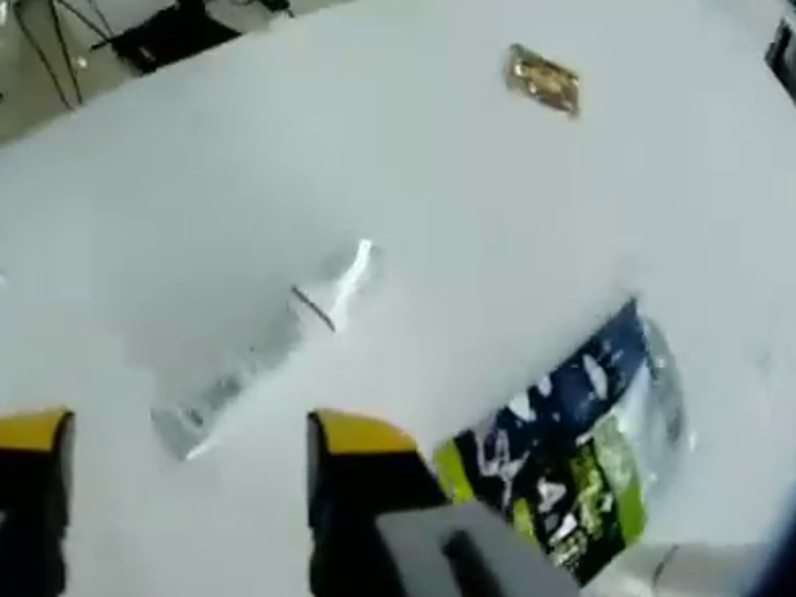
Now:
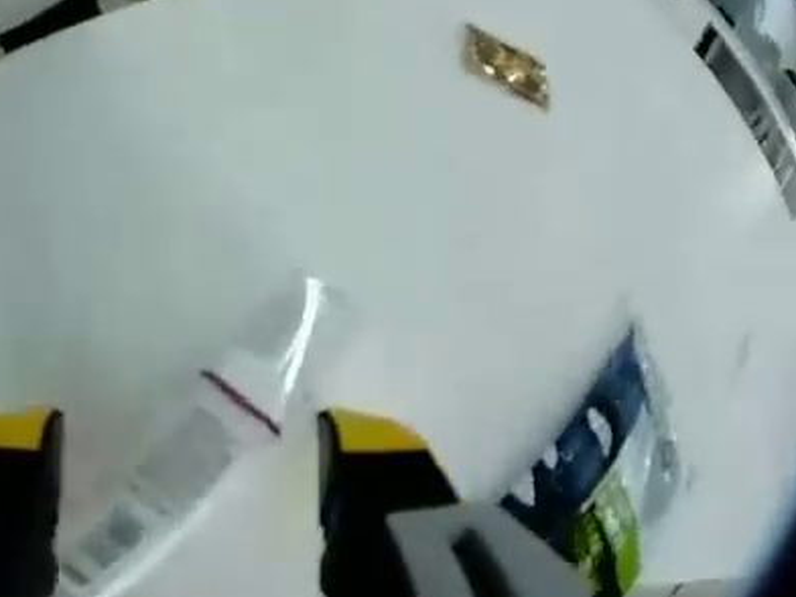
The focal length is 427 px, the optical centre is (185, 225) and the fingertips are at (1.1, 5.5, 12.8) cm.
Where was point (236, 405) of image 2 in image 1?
[311, 308]
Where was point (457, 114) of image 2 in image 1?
[493, 126]
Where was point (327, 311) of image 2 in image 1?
[372, 264]
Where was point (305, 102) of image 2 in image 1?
[369, 121]
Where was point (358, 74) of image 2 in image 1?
[413, 97]
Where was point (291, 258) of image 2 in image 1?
[346, 227]
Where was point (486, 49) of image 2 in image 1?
[528, 67]
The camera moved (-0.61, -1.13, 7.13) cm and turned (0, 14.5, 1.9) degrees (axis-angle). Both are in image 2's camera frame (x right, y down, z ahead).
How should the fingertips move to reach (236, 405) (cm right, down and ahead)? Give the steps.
Match in image 1: (311, 308)
Lens distortion: small
With the camera's turn undone = (311, 308) rotated by (0, -14.5, -1.9) degrees = (202, 302)
Disparity in y = 302 - 405 = -103 px
Pixels from centre = 302 - 225 = 77 px
Depth = (focal length * move down - pixels from centre * move ahead) / disparity = (427 * (-1.13) - 77 * 7.13) / (-103) = (-482.51 - 549.01) / (-103) = -1031.52 / (-103) = 10.0 cm
Right of the camera ~ 1.3 cm
Down from the camera ~ 4.5 cm
From the fingertips = (right, down, depth) - fingertips = (1.3, 4.5, 10.0) - (1.1, 5.5, 12.8) = (0.2, -1.0, -2.8) cm
Between the fingers? maybe
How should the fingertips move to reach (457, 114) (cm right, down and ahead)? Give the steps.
Match in image 1: (493, 126)
Lens distortion: too large to triangulate
Depth by eye ~ 17.7 cm
Right of the camera ~ 13.6 cm
Down from the camera ~ -5.5 cm
From the fingertips = (right, down, depth) - fingertips = (13.6, -5.5, 17.7) - (1.1, 5.5, 12.8) = (12.5, -11.0, 4.9) cm
Between the fingers? no
